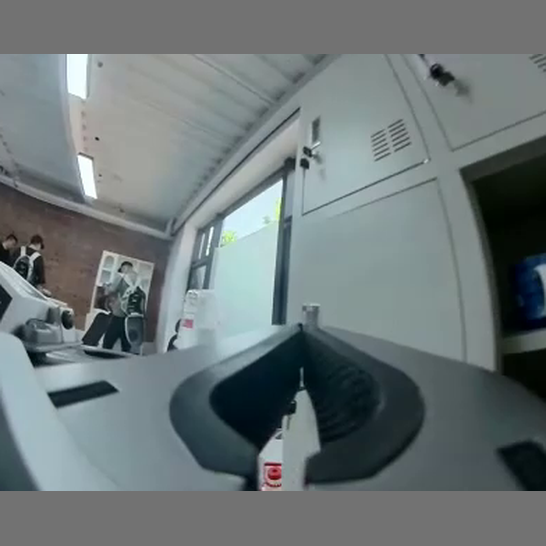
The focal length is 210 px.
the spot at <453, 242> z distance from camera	0.2 m
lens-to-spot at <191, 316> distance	1.4 m
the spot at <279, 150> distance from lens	1.7 m
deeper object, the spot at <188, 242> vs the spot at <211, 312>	the spot at <188, 242>
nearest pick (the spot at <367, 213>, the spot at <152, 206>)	the spot at <367, 213>
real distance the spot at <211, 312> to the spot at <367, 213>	1.3 m
